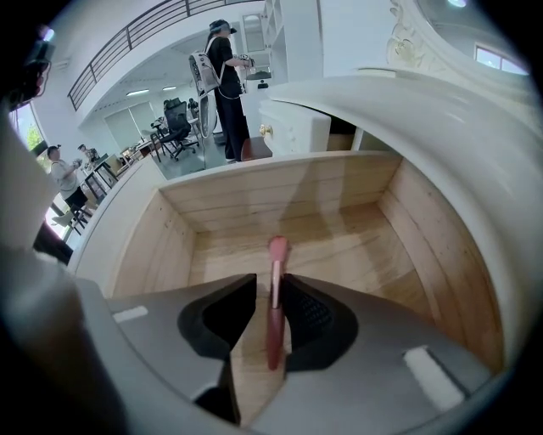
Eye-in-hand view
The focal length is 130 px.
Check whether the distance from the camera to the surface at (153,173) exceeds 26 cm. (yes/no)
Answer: No
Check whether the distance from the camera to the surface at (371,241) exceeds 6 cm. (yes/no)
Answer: Yes
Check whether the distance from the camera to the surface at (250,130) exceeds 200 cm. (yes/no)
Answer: No
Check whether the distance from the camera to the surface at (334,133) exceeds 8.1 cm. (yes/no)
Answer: Yes
